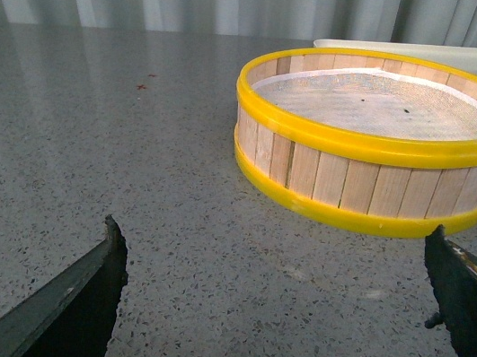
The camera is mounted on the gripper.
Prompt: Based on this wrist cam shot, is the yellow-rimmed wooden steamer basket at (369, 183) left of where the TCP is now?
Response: no

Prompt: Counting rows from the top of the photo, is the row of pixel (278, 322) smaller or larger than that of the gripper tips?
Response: larger

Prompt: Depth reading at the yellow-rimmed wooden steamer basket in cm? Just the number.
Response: 21.1

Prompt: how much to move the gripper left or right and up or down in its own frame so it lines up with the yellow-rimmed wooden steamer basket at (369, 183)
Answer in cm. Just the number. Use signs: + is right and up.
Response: (6.8, -4.2)

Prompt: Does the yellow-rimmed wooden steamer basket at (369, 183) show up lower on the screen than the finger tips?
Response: no

